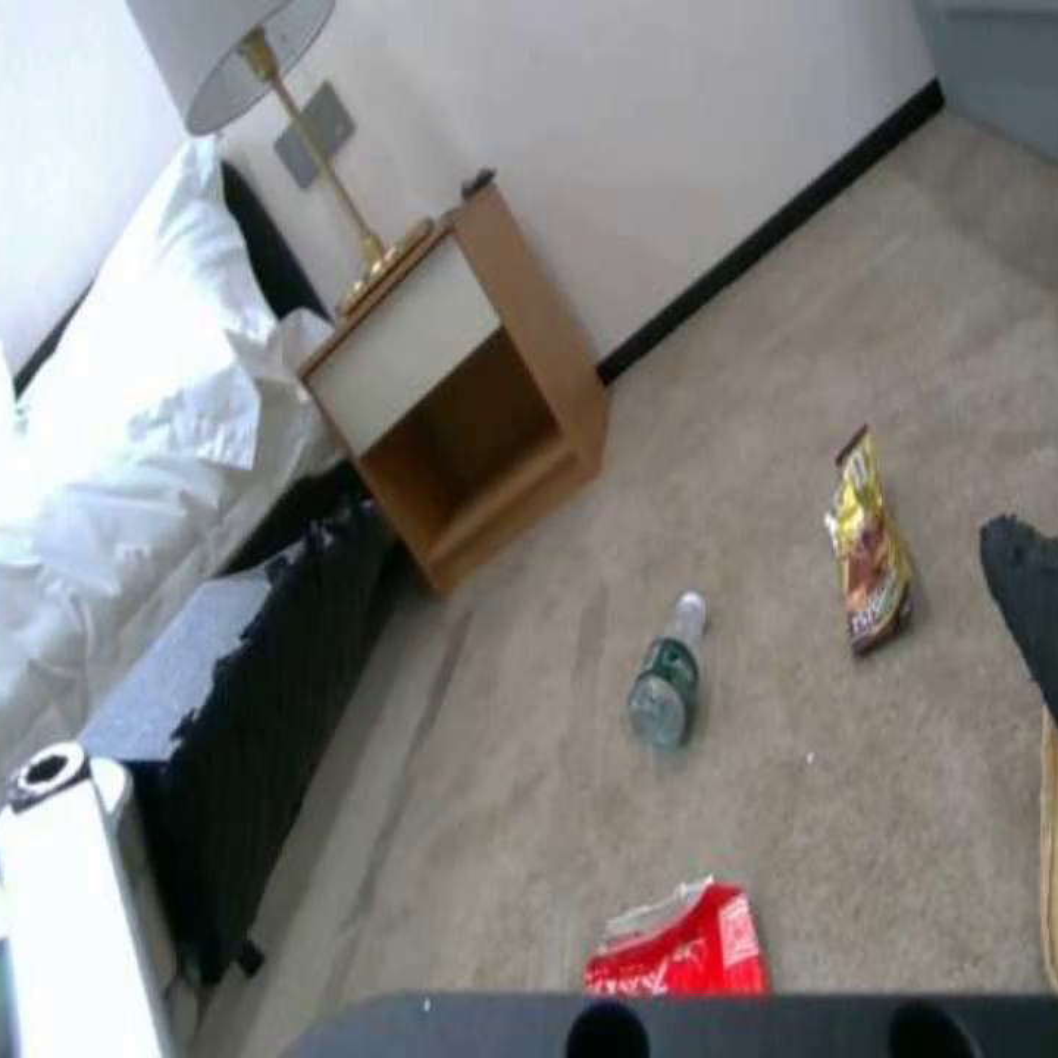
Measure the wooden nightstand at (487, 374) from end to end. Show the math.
Actual size ≈ 51.1 cm
Edges: (354, 460), (572, 320)
Size in the image = √((572 − 354)² + (460 − 320)²) = 259 px
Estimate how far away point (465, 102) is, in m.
1.56
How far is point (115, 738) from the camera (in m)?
0.07
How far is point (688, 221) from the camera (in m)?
1.60
